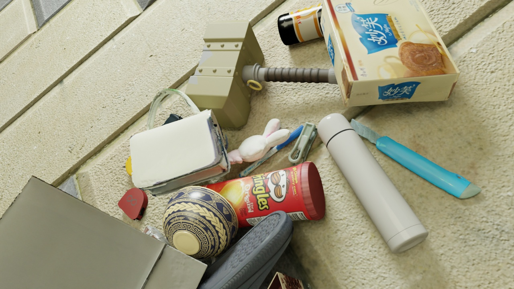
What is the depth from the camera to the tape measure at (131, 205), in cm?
71.8
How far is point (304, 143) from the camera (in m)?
0.600
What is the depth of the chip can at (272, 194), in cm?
57.6
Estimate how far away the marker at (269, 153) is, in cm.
64.1
